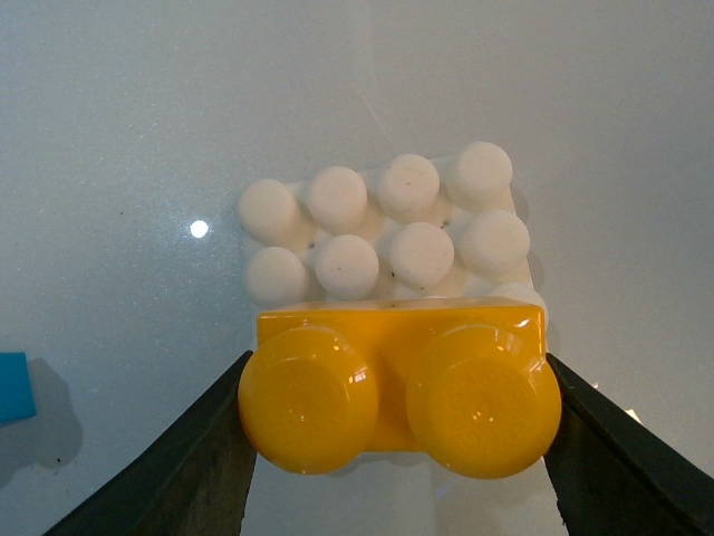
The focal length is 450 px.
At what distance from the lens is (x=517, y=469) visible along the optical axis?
7.6 cm

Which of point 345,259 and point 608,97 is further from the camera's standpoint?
point 608,97

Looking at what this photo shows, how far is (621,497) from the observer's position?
7.0 centimetres

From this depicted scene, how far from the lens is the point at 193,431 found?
0.072m

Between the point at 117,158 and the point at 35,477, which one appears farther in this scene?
the point at 117,158

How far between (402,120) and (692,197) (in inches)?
5.37

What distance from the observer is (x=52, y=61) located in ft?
0.797

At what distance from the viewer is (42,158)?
0.231 m

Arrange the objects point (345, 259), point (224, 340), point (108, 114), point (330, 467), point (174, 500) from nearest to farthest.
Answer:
point (174, 500) < point (330, 467) < point (345, 259) < point (224, 340) < point (108, 114)

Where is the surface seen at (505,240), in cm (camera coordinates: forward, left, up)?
(17.3, -5.8, 1.3)

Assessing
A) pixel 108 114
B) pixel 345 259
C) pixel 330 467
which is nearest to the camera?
pixel 330 467

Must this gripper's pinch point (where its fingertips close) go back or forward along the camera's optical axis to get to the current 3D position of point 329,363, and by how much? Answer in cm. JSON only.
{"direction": "back", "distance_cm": 2.4}

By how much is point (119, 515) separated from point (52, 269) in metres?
0.203

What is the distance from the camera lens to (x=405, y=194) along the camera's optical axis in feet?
0.588

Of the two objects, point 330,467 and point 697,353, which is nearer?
point 330,467

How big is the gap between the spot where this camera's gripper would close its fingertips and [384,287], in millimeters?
86

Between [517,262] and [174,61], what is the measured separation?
203 mm

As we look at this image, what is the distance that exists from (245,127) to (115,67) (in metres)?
0.085

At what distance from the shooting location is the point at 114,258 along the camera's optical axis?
0.709 feet

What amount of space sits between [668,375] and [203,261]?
0.693 feet

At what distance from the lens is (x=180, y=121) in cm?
22.9

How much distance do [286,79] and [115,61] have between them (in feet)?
0.317

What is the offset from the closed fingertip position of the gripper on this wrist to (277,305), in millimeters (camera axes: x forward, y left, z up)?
(77, 40, 9)

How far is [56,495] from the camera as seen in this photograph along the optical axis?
19.6 centimetres

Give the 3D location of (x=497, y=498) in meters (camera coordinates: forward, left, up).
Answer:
(0.182, -0.058, -0.092)

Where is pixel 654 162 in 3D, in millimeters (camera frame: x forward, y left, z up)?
(203, -137, 51)

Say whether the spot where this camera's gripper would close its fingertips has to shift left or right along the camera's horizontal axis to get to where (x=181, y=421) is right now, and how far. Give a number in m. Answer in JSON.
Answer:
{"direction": "left", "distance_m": 0.038}
